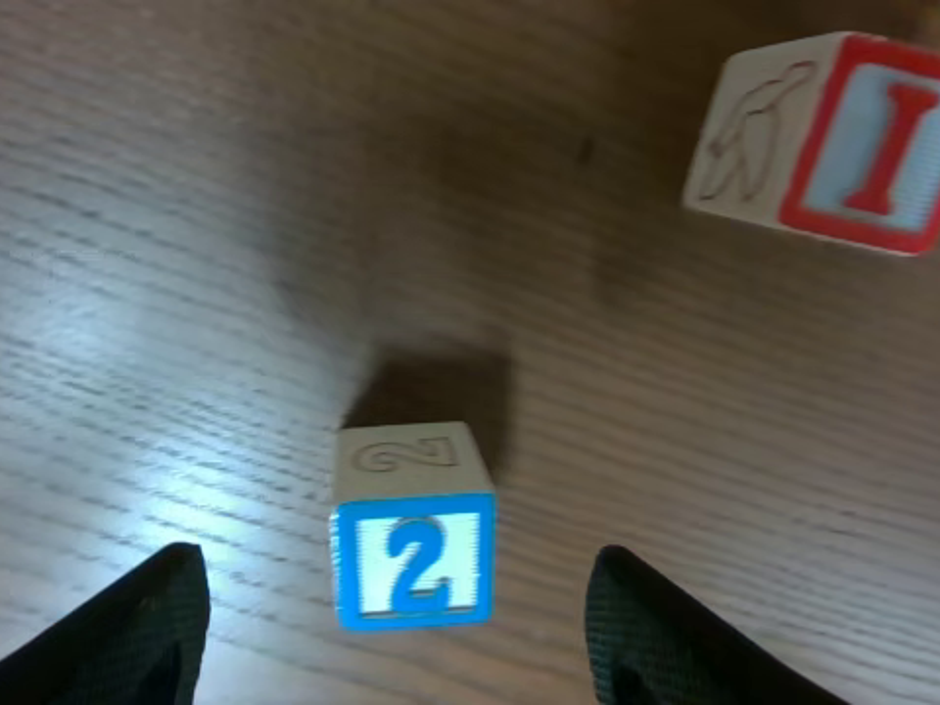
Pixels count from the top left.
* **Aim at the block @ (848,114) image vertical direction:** Up
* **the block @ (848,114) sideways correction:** 2.8 in to the right
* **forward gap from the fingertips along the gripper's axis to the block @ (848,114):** 1.2 in
